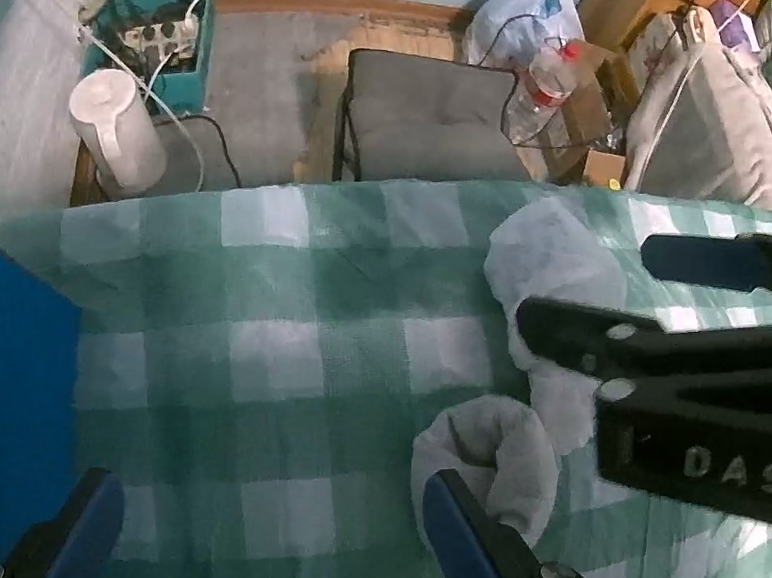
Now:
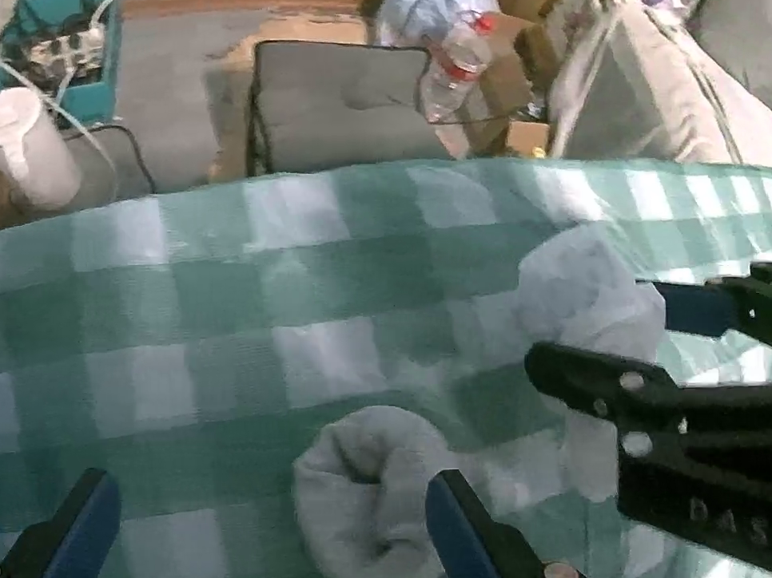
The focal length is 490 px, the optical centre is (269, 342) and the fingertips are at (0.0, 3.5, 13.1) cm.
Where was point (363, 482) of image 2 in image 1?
[475, 464]
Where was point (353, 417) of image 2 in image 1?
[470, 403]
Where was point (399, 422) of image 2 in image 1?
[513, 412]
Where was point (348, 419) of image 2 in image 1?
[464, 405]
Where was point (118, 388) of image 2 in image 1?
[252, 357]
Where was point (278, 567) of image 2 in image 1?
[384, 537]
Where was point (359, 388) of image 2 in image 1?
[469, 381]
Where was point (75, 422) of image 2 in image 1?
[206, 385]
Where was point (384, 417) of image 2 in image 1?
[499, 406]
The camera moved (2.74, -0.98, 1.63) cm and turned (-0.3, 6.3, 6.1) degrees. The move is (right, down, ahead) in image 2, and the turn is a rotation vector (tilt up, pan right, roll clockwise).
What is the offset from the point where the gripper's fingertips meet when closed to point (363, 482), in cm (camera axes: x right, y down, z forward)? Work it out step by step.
Same point in image 1: (475, 464)
Lens distortion: too large to triangulate
Depth by eye ≈ 14.6 cm
Right of the camera ≈ 2.9 cm
Down from the camera ≈ 4.4 cm
Offset = (right, down, depth) − fingertips = (2.9, 4.4, 14.6) − (0.0, 3.5, 13.1) = (2.9, 0.9, 1.5) cm
Between the fingers? maybe
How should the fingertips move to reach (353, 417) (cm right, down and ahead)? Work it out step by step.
Same point in image 1: (470, 403)
Lens distortion: too large to triangulate
Depth by eye ≈ 15.7 cm
Right of the camera = (x − centre x) × depth / focal length = (353 − 269) × 15.7 / 490 = 2.7 cm
Down from the camera = (y − centre y) × depth / focal length = (417 − 342) × 15.7 / 490 = 2.4 cm
Offset = (right, down, depth) − fingertips = (2.7, 2.4, 15.7) − (0.0, 3.5, 13.1) = (2.7, -1.1, 2.6) cm
Between the fingers? no
